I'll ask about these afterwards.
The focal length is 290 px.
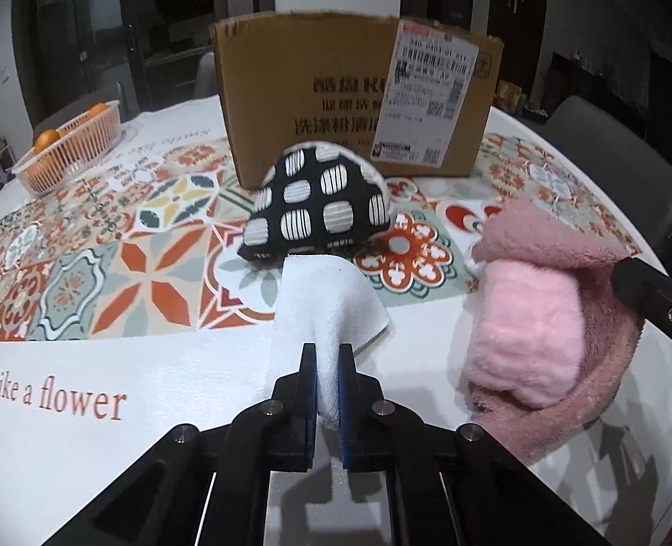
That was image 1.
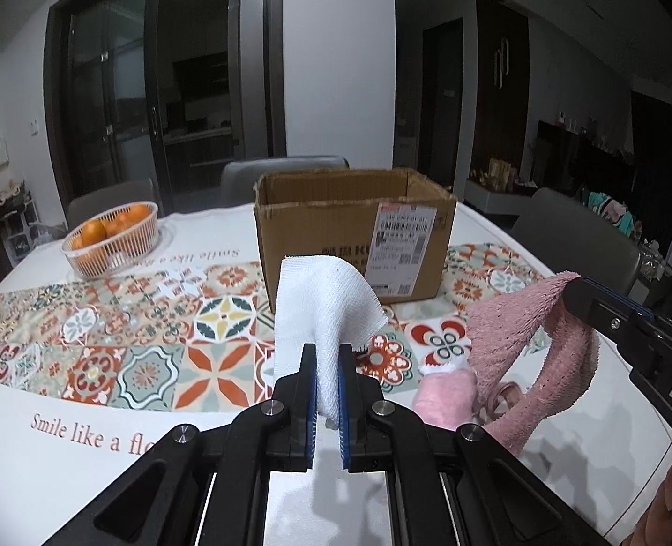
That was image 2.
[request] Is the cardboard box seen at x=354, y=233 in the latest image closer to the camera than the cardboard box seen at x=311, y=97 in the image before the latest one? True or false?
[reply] False.
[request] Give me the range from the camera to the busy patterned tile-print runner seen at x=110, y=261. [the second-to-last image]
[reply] 183 mm.
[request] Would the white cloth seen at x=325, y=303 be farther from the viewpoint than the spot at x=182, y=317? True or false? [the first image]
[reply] False.
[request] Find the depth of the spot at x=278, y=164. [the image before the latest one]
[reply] 187 mm.
